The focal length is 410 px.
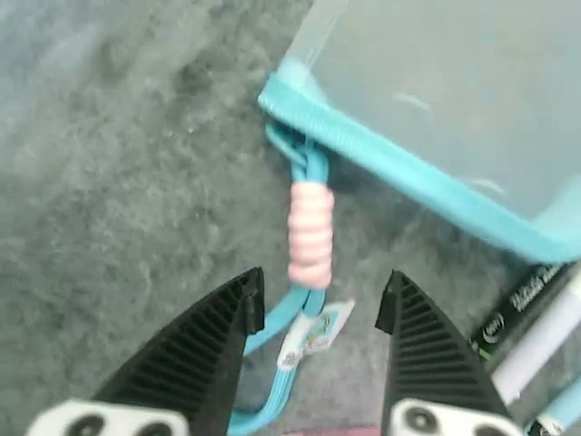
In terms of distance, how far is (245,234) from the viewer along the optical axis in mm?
160

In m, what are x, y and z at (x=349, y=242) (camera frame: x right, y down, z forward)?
(0.020, 0.010, 0.162)

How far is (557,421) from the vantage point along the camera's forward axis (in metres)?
0.18

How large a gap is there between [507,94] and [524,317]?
0.303ft

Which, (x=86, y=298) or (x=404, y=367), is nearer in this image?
(x=404, y=367)

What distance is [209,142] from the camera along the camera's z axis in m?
0.15

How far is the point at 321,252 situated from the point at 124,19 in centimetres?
10.3

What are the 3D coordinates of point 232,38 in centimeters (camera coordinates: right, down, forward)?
(-2.2, -6.0, 13.8)

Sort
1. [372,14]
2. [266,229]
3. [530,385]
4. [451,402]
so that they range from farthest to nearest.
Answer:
[530,385] → [266,229] → [372,14] → [451,402]

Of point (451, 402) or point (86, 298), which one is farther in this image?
point (86, 298)

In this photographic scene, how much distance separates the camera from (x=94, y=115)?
145 millimetres

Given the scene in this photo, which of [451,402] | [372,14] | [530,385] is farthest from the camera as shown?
[530,385]

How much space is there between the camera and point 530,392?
18.8cm

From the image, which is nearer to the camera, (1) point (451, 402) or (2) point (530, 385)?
(1) point (451, 402)

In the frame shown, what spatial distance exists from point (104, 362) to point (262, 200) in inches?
3.94

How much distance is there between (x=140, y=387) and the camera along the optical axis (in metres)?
0.08

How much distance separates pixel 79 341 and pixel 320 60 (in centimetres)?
14.9

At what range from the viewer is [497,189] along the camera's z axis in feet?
0.52

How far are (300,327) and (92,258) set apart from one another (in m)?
0.09

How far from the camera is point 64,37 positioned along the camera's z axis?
13.7 cm

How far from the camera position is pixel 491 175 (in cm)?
15.5

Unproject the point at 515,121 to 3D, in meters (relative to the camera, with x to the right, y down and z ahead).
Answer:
(0.078, -0.035, 0.149)

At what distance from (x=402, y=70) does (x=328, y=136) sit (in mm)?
36
